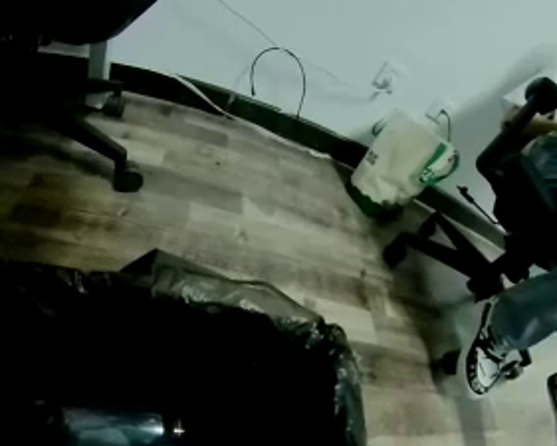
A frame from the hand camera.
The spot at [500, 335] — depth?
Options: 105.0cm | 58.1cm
58.1cm
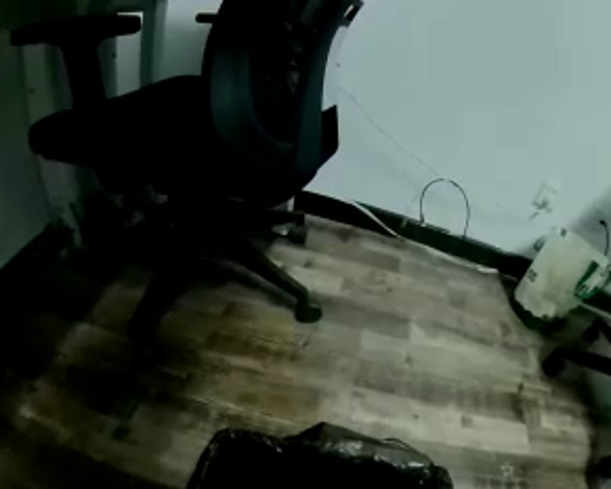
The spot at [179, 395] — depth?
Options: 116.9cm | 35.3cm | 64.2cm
64.2cm
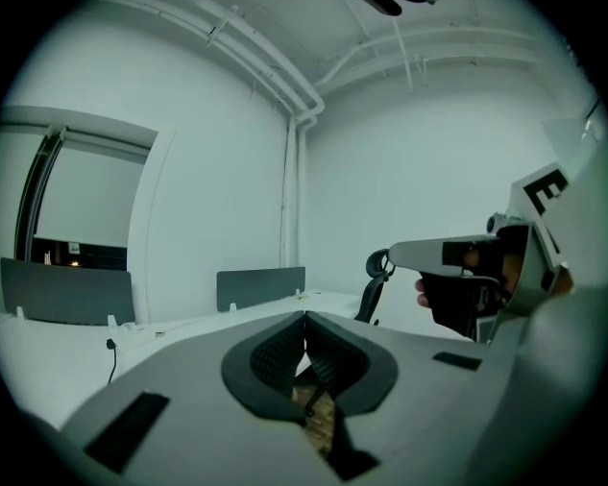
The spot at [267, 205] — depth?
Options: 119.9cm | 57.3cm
119.9cm
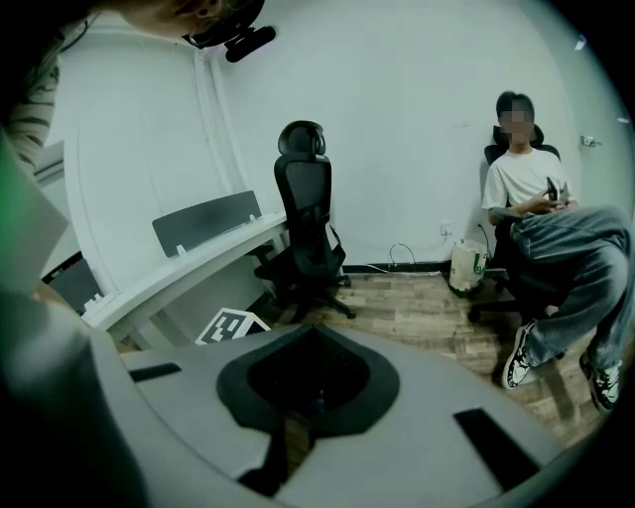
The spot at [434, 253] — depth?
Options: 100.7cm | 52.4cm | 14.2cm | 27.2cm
100.7cm
